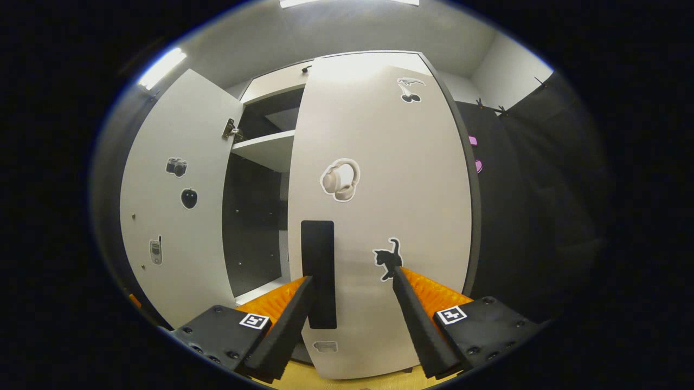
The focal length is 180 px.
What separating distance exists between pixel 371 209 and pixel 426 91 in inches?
11.04

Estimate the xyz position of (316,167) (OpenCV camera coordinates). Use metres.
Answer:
(-0.045, -0.052, 0.239)

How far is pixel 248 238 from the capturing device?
1.466ft

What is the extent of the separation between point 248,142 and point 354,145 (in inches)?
11.64

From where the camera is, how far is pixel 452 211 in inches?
8.38

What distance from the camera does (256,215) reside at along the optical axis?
49.7cm

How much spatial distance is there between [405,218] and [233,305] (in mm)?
504

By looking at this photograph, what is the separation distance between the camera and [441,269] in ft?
0.661

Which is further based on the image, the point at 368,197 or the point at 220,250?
the point at 220,250

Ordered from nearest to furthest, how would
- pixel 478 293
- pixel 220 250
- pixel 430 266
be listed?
1. pixel 430 266
2. pixel 220 250
3. pixel 478 293

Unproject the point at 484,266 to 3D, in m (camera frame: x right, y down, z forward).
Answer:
(0.693, 0.390, 0.612)

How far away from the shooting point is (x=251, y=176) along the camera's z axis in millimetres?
470

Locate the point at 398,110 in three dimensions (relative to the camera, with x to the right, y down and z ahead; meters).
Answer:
(0.083, -0.166, 0.243)

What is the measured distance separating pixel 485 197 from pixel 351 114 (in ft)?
2.626

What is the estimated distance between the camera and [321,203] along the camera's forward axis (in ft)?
0.755

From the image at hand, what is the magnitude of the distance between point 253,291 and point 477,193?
0.637 metres

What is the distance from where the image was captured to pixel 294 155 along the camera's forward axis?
245mm

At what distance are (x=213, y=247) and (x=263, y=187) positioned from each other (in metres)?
0.294

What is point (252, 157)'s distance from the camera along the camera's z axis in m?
0.442

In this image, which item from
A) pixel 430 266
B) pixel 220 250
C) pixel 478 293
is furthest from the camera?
pixel 478 293

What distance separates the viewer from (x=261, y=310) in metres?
0.079

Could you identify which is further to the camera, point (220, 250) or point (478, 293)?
point (478, 293)
